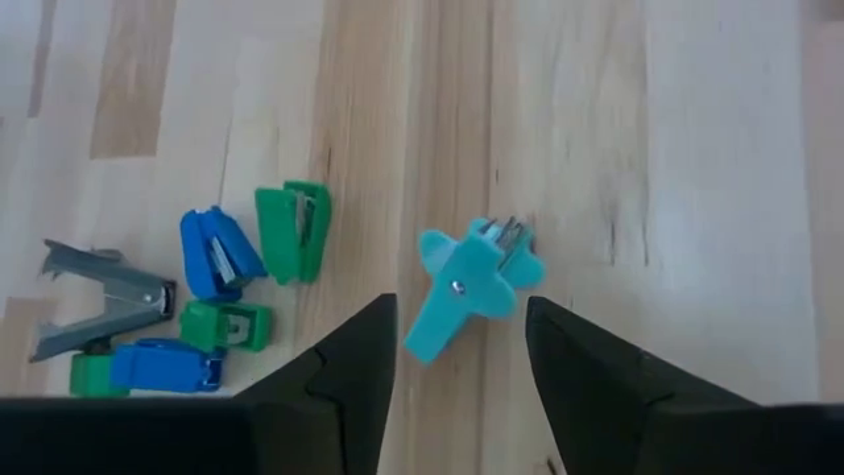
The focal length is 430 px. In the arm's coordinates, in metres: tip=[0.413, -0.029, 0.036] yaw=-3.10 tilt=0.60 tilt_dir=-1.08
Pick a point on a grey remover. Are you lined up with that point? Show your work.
Grey remover: at (137, 297)
Going straight down, the gripper lands at: (473, 312)
Error right in the picture ≈ -0.152 m
Error up in the picture ≈ 0.006 m
Picture right, in the arm's axes = (cos(yaw), sin(yaw)) = (cos(-3.10), sin(-3.10)) = (-0.999, -0.042)
Picture up, in the arm's axes = (-sin(yaw), cos(yaw)) = (0.042, -0.999)
Move = error right * picture right + error up * picture up = -0.152 * (-0.999, -0.042) + 0.006 * (0.042, -0.999) = (0.152, 0.000) m
New position = tip + move = (0.413, -0.029) + (0.152, 0.000) = (0.565, -0.029) m
Distance to move = sqrt(0.152^2 + 0.000^2) = 0.152 m
Lined up (within 0.02 m)? 0.152 >= 0.02, so no
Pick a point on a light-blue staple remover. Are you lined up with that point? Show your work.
Light-blue staple remover: at (464, 284)
Going straight down, the gripper lands at: (473, 312)
Error right in the picture ≈ -0.003 m
Error up in the picture ≈ 0.008 m
Picture right, in the arm's axes = (cos(yaw), sin(yaw)) = (cos(-3.10), sin(-3.10)) = (-0.999, -0.042)
Picture up, in the arm's axes = (-sin(yaw), cos(yaw)) = (0.042, -0.999)
Move = error right * picture right + error up * picture up = -0.003 * (-0.999, -0.042) + 0.008 * (0.042, -0.999) = (0.003, -0.008) m
New position = tip + move = (0.413, -0.029) + (0.003, -0.008) = (0.416, -0.037) m
Distance to move = sqrt(0.003^2 + (-0.008)^2) = 0.009 m
Lined up (within 0.02 m)? 0.009 < 0.02, so yes
